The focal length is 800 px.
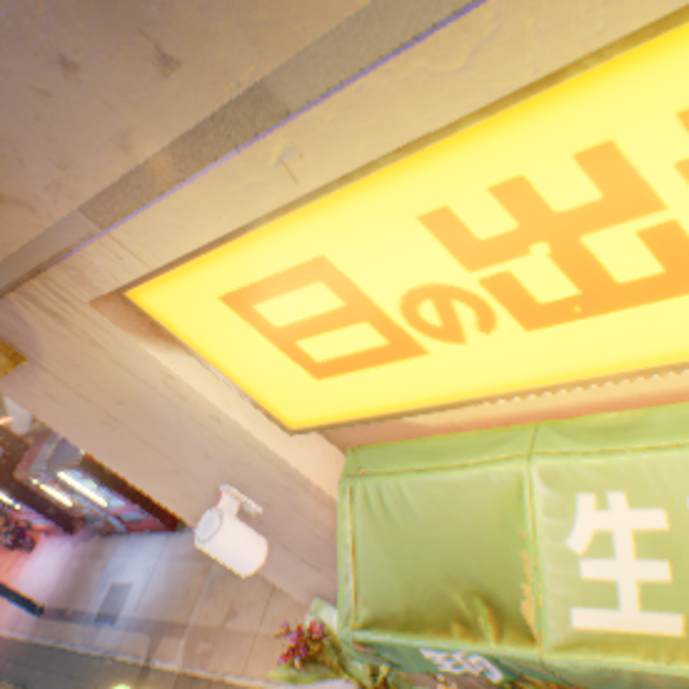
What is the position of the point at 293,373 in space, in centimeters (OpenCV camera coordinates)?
(-28, 14, 410)

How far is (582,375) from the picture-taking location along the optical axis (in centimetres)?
341

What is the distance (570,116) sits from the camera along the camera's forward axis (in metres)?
2.43

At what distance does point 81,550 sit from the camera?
14.4m

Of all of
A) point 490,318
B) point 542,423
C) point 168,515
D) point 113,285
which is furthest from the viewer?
point 168,515

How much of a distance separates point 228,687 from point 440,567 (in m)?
6.42

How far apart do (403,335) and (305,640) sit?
317 cm

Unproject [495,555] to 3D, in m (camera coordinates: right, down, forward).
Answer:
(0.70, 1.02, 4.10)

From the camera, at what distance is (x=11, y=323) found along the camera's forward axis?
438 cm

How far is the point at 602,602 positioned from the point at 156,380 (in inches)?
95.7

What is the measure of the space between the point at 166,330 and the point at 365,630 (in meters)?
1.93

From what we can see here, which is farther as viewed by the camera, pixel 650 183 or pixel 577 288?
pixel 577 288

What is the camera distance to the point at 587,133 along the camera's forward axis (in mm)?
2460

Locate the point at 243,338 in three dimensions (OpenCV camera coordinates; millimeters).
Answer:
(-525, -37, 3976)

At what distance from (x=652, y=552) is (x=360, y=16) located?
256 cm

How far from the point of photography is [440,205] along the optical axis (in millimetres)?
2861

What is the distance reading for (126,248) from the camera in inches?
135

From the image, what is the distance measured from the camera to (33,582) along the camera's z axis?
1493 cm

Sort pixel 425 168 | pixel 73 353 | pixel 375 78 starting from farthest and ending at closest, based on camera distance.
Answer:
pixel 73 353 > pixel 425 168 > pixel 375 78

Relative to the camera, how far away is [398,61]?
89.5 inches

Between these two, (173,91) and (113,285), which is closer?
(173,91)

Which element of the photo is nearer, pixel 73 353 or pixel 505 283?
pixel 505 283

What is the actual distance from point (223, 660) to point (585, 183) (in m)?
8.98
